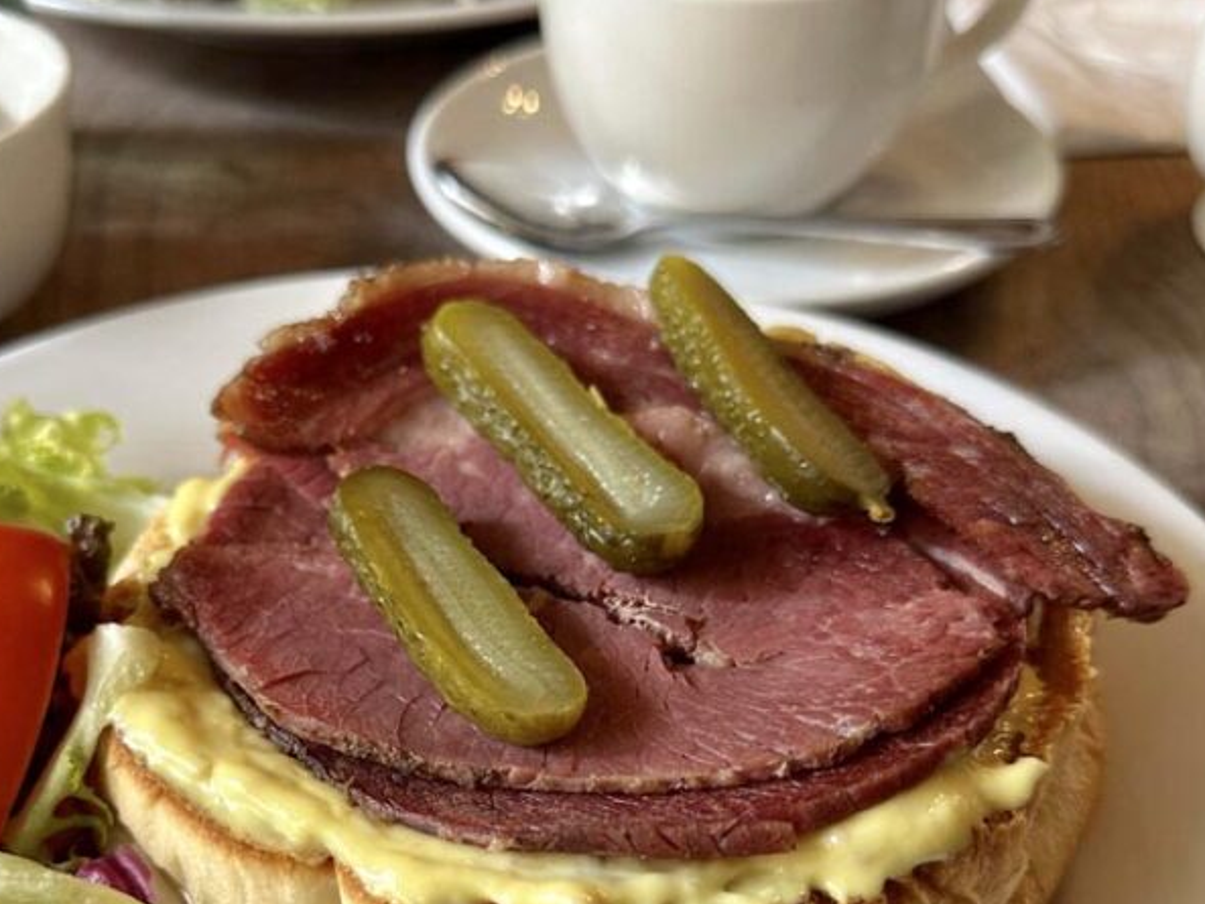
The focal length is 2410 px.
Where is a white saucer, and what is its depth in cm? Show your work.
Position in the image: (834, 275)
Edges: (409, 151), (1051, 208)
Apparent span = √((1051 − 409)² + (208 − 151)²) = 645 px
Physical span ≈ 13.8 cm
Depth = focal length × physical span ÷ apparent span = 2410 × 13.8 ÷ 645 = 51.6 cm
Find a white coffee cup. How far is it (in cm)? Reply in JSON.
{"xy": [756, 25], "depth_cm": 45.7}
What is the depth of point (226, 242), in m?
0.53
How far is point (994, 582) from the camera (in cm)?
36.0
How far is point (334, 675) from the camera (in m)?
0.35
